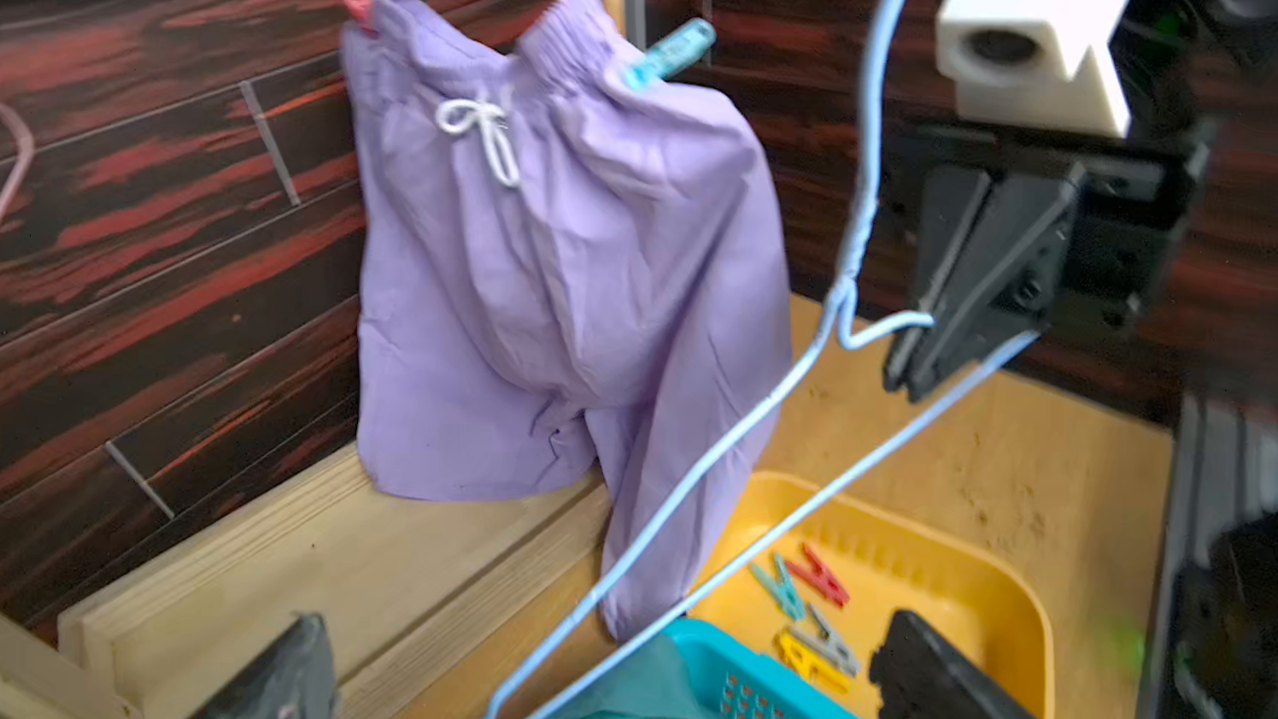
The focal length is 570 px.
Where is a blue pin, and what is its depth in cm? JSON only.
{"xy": [675, 53], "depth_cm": 32.6}
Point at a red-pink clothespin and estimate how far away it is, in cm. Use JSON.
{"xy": [817, 573], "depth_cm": 49.7}
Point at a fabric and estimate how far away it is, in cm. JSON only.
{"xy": [572, 302], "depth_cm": 39.8}
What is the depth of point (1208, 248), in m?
0.522
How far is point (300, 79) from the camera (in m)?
0.518
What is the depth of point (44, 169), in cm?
40.9
